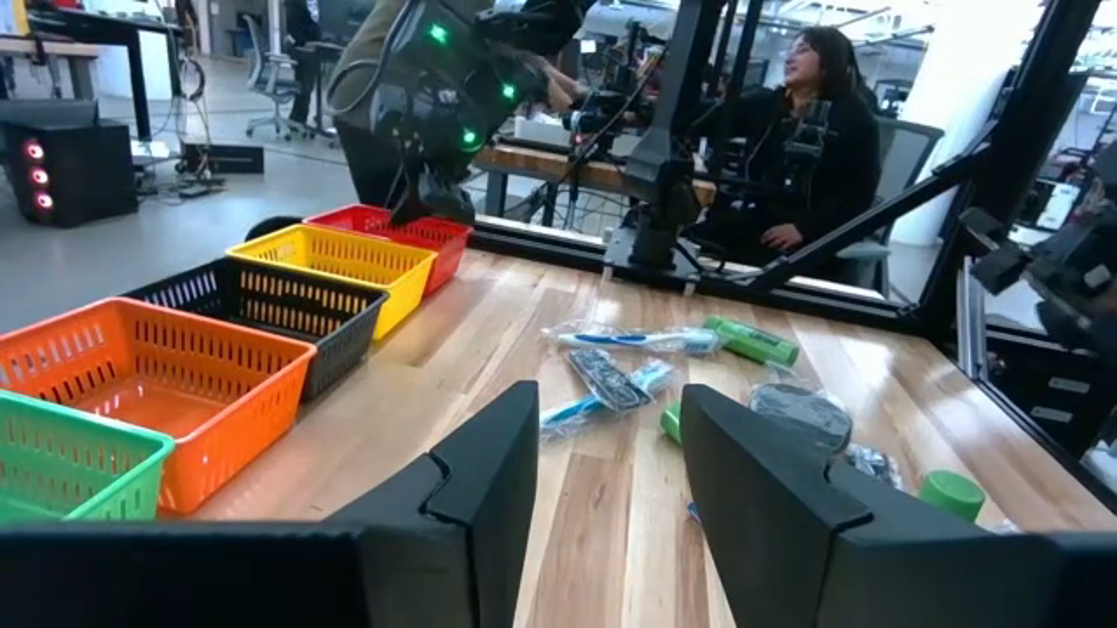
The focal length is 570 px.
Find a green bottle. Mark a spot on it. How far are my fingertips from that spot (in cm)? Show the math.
Where the fingertips would meet: at (614, 418), depth ≈ 11.0 cm
Green bottle: at (751, 342), depth ≈ 56.5 cm
Forward = object depth - fingertip depth = 56.5 - 11.0 = 45.5 cm
Right of the fingertips ≈ 17.9 cm
Down from the fingertips ≈ 0.4 cm
Straight-line distance = sqrt(forward^2 + right^2 + down^2) = sqrt(45.5^2 + 17.9^2 + 0.4^2) = 48.9 cm
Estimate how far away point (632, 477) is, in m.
0.38
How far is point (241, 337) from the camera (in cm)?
36.0
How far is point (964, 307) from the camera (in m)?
0.69
